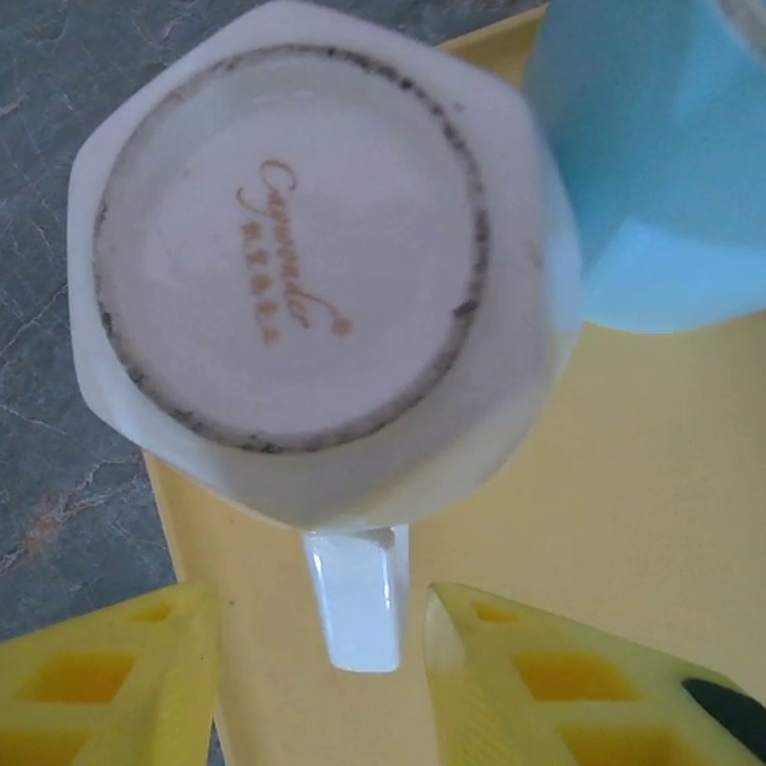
1. Leave the rightmost of the two items and take the other. Which one gets taken, the white mug at (324, 246) or the light blue mug at (679, 107)?
the white mug
2. If the light blue mug at (679, 107) were slid straight up to the top edge of the photo, would it still be in the left half?
no
3. Trimming one side off the image so that the part of the yellow tray at (658, 511) is cut out, which side goes, the right or left?
right
4. Pushing the yellow tray at (658, 511) from its right side in the image, would it travel toward the edge or the middle of the photo?
the middle
5. If you swept your eyes up from the bottom edge of the picture, which of the white mug at (324, 246) or the light blue mug at (679, 107) would you come to first?
the white mug
